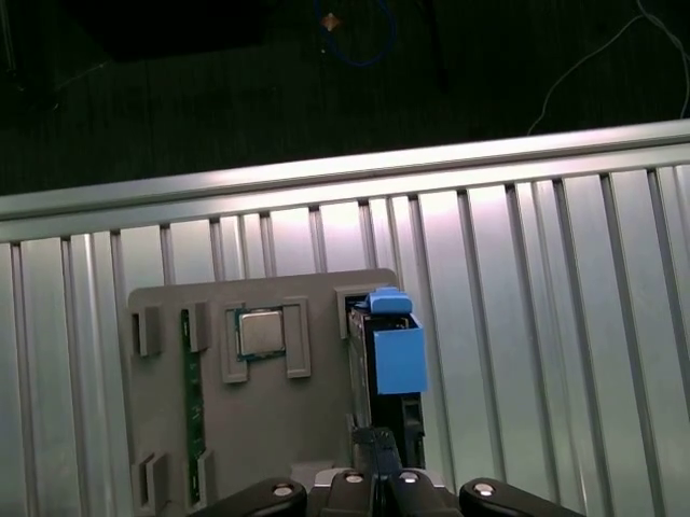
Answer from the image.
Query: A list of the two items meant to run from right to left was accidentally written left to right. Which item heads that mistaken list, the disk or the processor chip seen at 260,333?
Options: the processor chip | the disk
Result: the processor chip
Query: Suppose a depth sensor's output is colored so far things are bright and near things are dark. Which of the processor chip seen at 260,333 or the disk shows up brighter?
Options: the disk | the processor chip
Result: the processor chip
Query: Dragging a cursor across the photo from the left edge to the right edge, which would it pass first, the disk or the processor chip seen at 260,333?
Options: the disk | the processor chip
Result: the processor chip
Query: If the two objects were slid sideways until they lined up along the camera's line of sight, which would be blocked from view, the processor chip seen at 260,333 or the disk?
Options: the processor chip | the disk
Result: the processor chip
